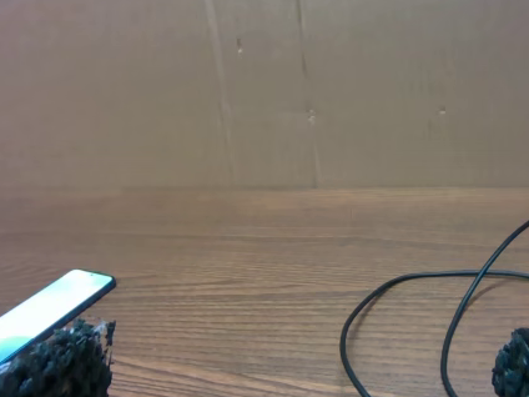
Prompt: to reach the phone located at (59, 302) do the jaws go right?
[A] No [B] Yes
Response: A

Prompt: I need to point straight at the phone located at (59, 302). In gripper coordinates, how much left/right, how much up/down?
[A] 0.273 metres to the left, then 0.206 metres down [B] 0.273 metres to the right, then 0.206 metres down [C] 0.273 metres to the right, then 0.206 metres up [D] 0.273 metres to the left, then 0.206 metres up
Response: A

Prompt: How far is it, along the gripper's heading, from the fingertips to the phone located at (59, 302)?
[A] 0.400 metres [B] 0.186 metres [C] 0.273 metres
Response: C

